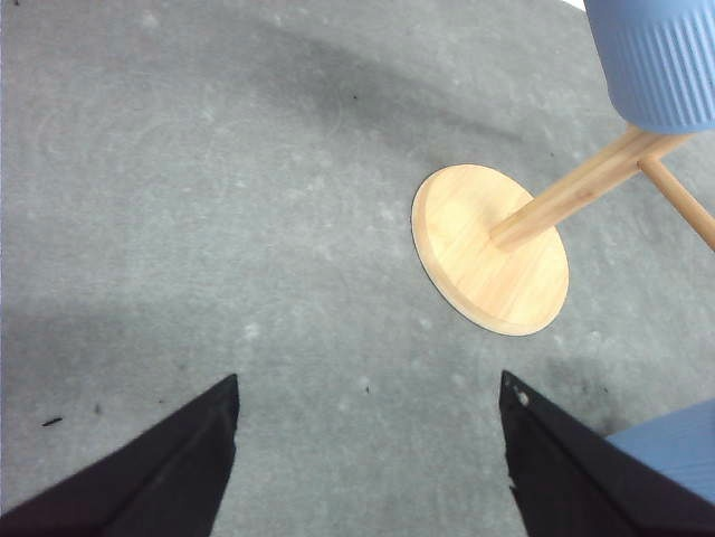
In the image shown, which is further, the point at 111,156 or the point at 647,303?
the point at 647,303

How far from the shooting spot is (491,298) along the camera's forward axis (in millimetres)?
386

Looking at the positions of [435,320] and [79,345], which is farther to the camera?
[435,320]

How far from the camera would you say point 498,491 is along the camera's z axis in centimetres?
32.9

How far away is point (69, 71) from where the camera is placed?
0.317 meters

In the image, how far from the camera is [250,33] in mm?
404

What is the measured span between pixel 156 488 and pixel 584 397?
0.384 metres

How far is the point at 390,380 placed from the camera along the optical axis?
328 mm

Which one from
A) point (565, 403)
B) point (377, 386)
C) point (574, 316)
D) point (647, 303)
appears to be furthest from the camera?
point (647, 303)

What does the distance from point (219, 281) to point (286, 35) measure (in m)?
0.233

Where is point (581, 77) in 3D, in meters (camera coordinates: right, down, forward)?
(0.261, -0.237, 0.636)

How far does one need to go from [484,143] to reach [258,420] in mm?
334

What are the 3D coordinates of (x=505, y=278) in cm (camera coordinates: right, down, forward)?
(10.5, 0.8, 40.1)

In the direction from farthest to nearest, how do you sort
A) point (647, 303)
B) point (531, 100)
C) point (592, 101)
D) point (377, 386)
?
point (592, 101), point (531, 100), point (647, 303), point (377, 386)

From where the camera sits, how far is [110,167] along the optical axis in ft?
0.993

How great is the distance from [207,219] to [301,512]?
7.03 inches

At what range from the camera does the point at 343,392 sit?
1.015 ft

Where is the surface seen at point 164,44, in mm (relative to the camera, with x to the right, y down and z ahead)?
(-146, -158, 360)

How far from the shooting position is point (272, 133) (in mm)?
371

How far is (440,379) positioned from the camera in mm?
346

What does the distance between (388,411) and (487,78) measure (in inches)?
14.92

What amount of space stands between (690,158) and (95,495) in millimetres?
792

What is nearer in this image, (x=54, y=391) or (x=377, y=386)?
(x=54, y=391)
